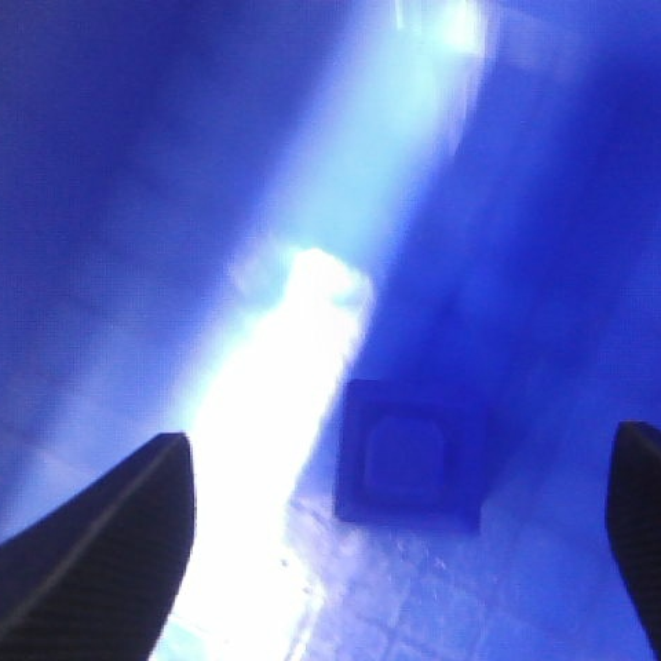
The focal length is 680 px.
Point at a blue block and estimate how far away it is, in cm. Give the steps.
Pixel: (413, 439)
Edges: (341, 448), (483, 464)
Apparent size = sqrt((483 - 341)**2 + (464 - 448)**2) = 143 px
Actual size ~ 4.1 cm
Distance from the camera = focal length * actual size / apparent size = 680 * 4.1 / 143 = 19.5 cm
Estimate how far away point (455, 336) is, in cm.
30.7
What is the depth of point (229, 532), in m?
0.30
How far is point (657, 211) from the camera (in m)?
0.31
